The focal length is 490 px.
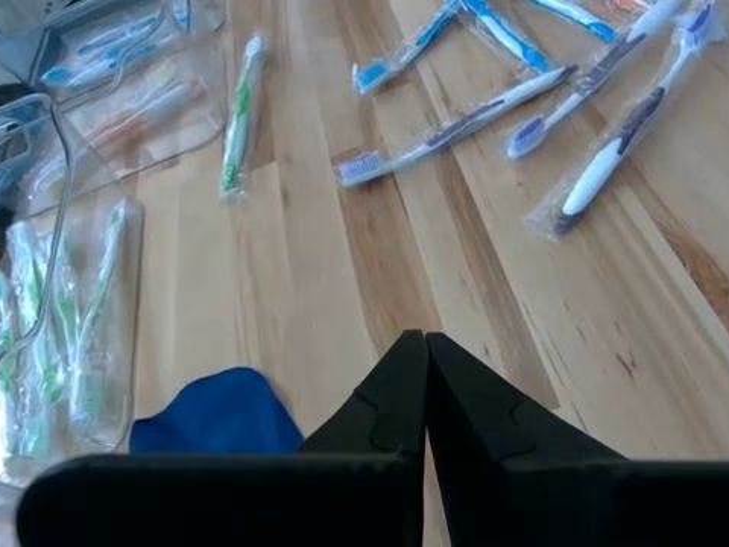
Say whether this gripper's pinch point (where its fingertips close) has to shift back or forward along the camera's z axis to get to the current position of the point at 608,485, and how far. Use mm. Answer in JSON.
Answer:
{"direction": "back", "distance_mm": 73}

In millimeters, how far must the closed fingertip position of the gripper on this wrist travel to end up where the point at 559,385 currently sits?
162

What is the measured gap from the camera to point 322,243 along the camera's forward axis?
1.117ft

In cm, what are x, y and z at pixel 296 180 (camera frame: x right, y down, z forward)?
(-5.2, -7.2, 38.1)

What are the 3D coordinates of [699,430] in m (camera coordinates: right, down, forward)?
(0.150, 0.071, 0.213)

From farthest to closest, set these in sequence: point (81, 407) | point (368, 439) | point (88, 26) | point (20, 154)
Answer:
point (88, 26) > point (20, 154) > point (81, 407) > point (368, 439)

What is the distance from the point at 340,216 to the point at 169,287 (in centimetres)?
13.8

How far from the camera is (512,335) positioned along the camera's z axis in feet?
0.86

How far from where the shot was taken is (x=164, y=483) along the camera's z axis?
0.04 m

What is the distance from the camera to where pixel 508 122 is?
34.1 cm

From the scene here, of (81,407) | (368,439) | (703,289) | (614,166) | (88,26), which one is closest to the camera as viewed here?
(368,439)

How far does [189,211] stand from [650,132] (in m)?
0.34

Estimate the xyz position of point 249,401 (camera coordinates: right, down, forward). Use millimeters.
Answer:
(-68, 76, 293)

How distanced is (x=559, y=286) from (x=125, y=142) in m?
0.42

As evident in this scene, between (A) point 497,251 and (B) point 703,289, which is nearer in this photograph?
(B) point 703,289

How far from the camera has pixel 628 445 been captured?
22.0 cm

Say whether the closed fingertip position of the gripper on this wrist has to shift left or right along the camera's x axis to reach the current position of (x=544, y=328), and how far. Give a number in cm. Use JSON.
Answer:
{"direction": "right", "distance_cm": 8.3}

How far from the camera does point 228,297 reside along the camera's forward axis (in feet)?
1.13

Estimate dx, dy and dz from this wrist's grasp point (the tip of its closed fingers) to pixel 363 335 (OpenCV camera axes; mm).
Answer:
(-14, 17, 185)

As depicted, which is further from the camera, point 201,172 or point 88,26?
point 88,26

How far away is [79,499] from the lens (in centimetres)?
3.5

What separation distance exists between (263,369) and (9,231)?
0.945 feet

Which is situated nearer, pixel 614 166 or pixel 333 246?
pixel 614 166

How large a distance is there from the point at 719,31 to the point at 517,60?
130 millimetres

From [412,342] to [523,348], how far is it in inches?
7.01

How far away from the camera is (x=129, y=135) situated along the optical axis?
486 millimetres

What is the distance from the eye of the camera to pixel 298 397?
0.942 feet
